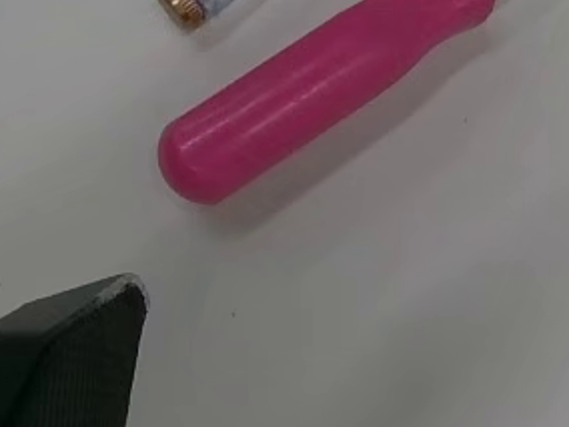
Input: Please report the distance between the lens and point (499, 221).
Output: 19.0 cm
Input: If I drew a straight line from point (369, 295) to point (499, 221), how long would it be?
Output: 3.7 cm
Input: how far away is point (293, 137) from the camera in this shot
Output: 17.9 cm
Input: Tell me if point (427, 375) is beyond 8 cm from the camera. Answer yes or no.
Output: Yes
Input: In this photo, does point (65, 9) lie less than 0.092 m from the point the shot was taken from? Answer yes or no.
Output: No
